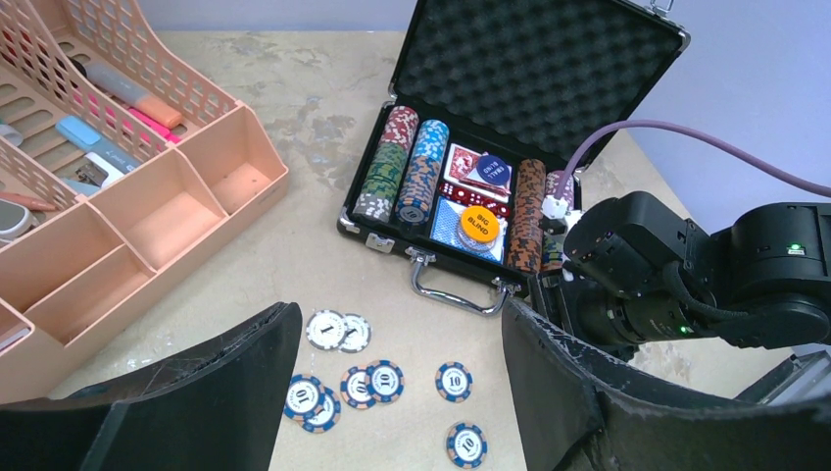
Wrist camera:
Exercise: find the lateral displacement from the fingertips to the yellow BIG BLIND button. No need to be exact. Write numbers in words.
right by three inches

